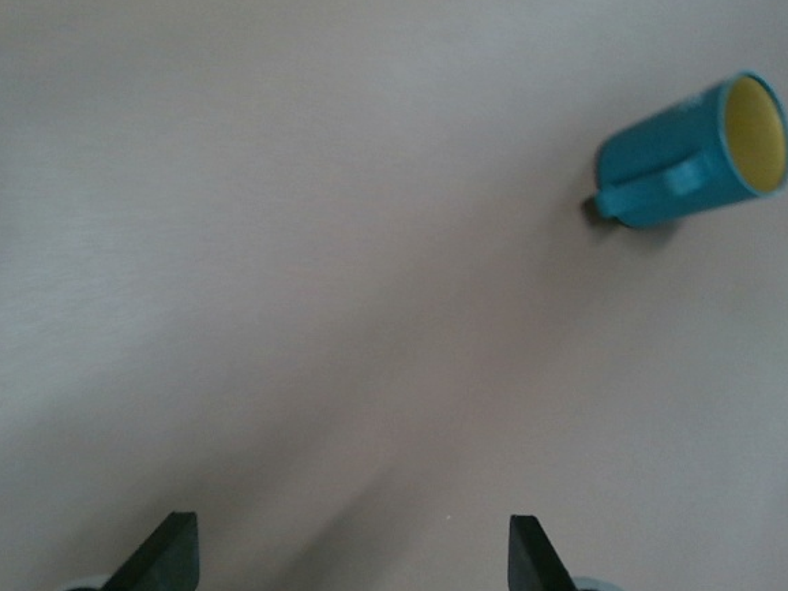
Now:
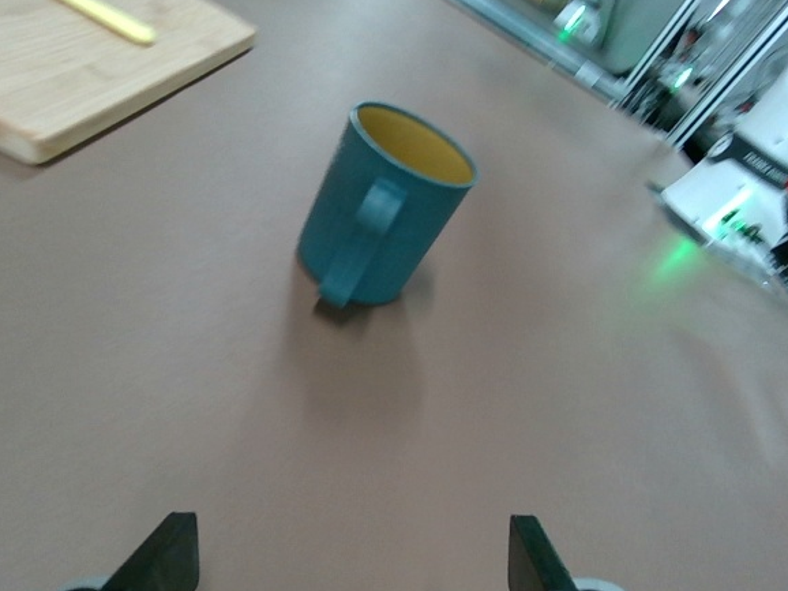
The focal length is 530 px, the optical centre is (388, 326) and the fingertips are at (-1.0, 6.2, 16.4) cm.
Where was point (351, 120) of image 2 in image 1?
[722, 84]
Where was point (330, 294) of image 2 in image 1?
[602, 202]
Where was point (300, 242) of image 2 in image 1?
[605, 144]
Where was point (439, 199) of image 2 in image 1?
[733, 194]
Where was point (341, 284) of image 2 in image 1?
[616, 203]
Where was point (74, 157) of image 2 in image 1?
out of view
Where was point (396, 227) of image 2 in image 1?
[689, 195]
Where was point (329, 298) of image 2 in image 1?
[598, 204]
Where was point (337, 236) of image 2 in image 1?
[640, 168]
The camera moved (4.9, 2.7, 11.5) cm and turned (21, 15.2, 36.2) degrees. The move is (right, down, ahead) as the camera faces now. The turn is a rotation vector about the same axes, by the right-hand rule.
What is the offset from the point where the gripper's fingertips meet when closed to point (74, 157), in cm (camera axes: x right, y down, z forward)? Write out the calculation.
In image 1: out of view, so can't triangulate
Depth ≈ 30.0 cm
Right of the camera ≈ -18.0 cm
Down from the camera ≈ -9.7 cm
Offset = (right, down, depth) - fingertips = (-18.0, -9.7, 30.0) - (-1.0, 6.2, 16.4) = (-17.0, -15.9, 13.6) cm
Would closing now pinch that exact spot? no
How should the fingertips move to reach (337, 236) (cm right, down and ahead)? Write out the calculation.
In image 1: (640, 168)
Lens distortion: small
With the camera's turn undone = (640, 168) rotated by (-21, -15.2, -36.2) degrees = (414, 298)
Disparity in x = 414 - 337 = 77 px
Pixels from centre = 414 - 388 = 26 px
Depth = (focal length × move right - pixels from centre × move ahead) / disparity = (530 × 4.9 - 26 × 11.5) / 77 = (2597 - 299) / 77 = 2298 / 77 = 29.8 cm
Right of the camera = (x - centre x) × depth / focal length = (337 - 388) × 29.8 / 530 = -2.9 cm
Down from the camera = (y - centre y) × depth / focal length = (236 - 326) × 29.8 / 530 = -5.1 cm
Offset = (right, down, depth) - fingertips = (-2.9, -5.1, 29.8) - (-1.0, 6.2, 16.4) = (-1.9, -11.3, 13.4) cm
Would closing now pinch that exact spot? no
